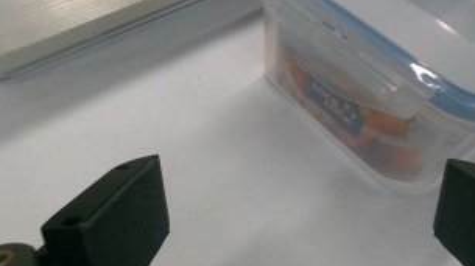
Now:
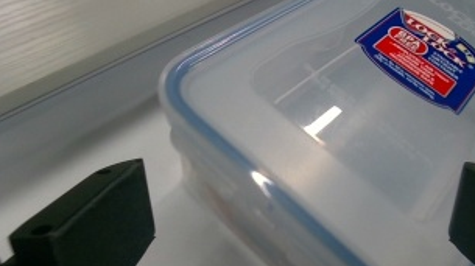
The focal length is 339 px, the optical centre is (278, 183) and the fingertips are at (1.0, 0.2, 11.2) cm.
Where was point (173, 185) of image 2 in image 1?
[254, 80]
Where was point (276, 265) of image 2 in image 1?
[342, 128]
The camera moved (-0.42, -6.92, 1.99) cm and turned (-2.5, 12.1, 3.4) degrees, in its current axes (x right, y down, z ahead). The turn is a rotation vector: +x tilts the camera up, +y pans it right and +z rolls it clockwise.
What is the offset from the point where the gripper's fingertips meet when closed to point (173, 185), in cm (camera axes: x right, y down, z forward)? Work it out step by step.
Same point in image 1: (254, 80)
Lens distortion: small
With the camera's turn undone = (254, 80) rotated by (2.5, -12.1, -3.4) degrees = (172, 63)
Disparity in y = 63 - 185 = -122 px
Pixels from centre = 63 - 183 = -120 px
Depth = (focal length * move down - pixels from centre * move ahead) / disparity = (339 * (-6.92) - (-120) * 1.99) / (-122) = (-2345.88 - (-238.8)) / (-122) = -2107.08 / (-122) = 17.3 cm
Right of the camera = (x - centre x) * depth / focal length = (173 - 278) * 17.3 / 339 = -5.4 cm
Down from the camera = (y - centre y) * depth / focal length = (185 - 183) * 17.3 / 339 = 0.1 cm
From the fingertips = (right, down, depth) - fingertips = (-5.4, 0.1, 17.3) - (1.0, 0.2, 11.2) = (-6.4, -0.1, 6.1) cm
Between the fingers? no
